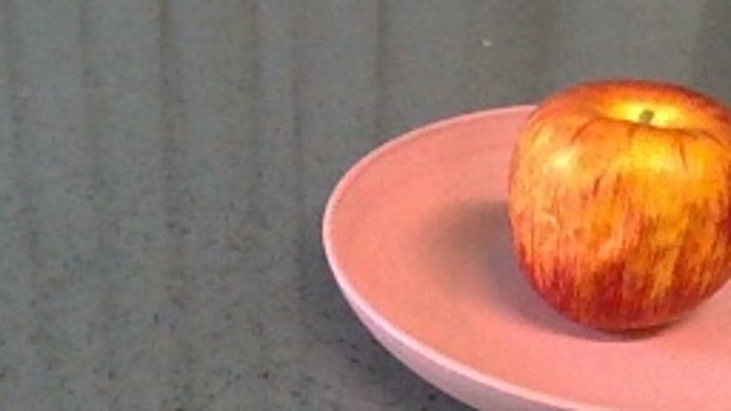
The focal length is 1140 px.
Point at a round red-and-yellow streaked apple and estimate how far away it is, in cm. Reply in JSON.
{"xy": [635, 172], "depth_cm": 29.3}
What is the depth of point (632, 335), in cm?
33.1
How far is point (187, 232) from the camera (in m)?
0.40
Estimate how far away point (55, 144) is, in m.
0.46
